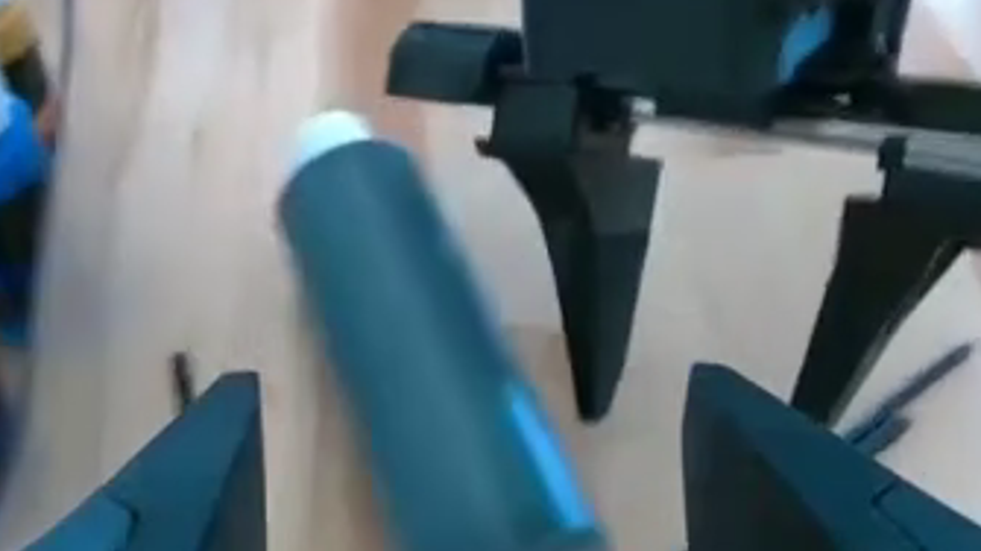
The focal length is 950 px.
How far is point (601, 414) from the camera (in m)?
0.262
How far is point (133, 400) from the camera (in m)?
0.282
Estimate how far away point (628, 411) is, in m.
0.277
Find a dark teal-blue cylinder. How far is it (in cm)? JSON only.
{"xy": [499, 543], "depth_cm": 20.8}
